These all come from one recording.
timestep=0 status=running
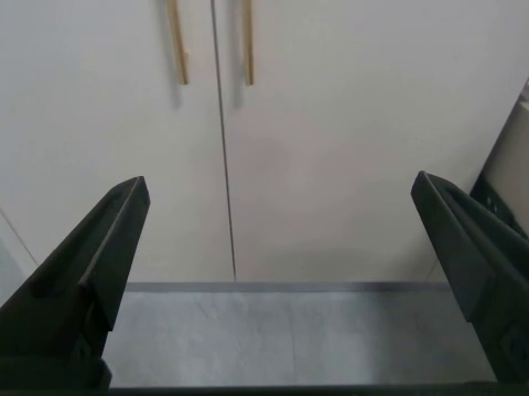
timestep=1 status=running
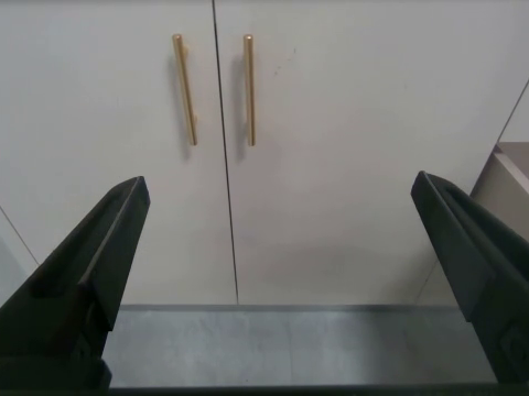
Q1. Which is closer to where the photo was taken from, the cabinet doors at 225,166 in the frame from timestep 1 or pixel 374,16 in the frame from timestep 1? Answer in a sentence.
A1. Pixel 374,16 in the frame from timestep 1 is nearer.

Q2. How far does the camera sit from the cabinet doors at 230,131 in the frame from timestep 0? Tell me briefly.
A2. Roughly 0.46m.

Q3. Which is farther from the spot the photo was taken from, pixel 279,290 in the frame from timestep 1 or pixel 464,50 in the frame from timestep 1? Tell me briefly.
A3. Pixel 279,290 in the frame from timestep 1, by depth.

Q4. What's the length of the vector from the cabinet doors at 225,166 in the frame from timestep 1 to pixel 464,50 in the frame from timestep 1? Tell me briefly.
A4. 0.32m

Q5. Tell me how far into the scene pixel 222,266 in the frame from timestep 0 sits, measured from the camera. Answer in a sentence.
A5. That's 0.65m.

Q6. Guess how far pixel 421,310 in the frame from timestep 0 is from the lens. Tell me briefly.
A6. 0.76m, roughly.

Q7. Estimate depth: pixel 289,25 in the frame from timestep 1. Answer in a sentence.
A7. I'd estimate 0.38m.

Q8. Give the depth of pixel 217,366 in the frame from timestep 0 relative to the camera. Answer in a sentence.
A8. The camera is 0.67m from pixel 217,366 in the frame from timestep 0.

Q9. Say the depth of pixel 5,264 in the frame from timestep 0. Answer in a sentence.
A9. Its depth is about 0.64m.

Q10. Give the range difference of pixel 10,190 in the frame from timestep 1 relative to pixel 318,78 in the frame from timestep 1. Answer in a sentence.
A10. It's 0.12m farther away.

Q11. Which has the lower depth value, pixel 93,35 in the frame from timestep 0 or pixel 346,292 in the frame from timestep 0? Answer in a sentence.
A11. That's pixel 93,35 in the frame from timestep 0.

